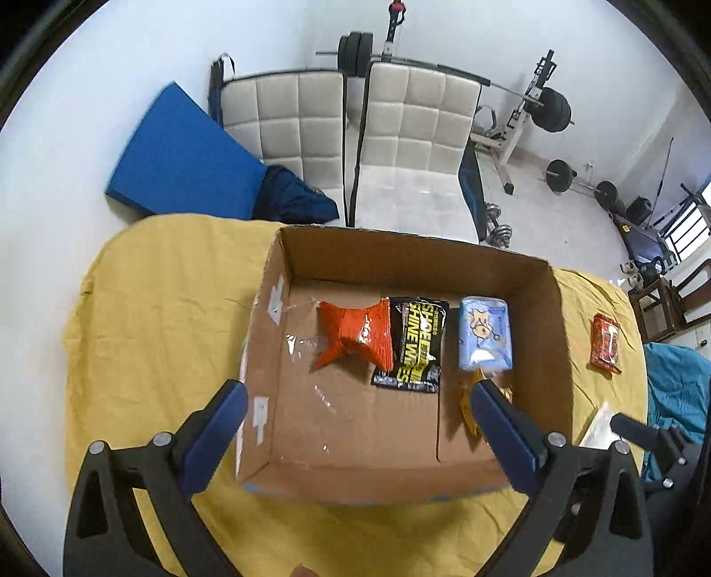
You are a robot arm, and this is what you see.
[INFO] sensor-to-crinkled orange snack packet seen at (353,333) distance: 28.7 cm.
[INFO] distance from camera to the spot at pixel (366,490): 20.4 cm.
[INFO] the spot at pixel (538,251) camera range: 140.0 cm.
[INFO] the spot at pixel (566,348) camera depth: 24.1 cm.
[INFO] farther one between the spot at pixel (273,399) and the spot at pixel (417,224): The spot at pixel (417,224).
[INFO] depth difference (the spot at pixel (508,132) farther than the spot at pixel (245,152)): 87.6 cm.
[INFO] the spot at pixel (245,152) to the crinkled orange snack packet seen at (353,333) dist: 65.7 cm.
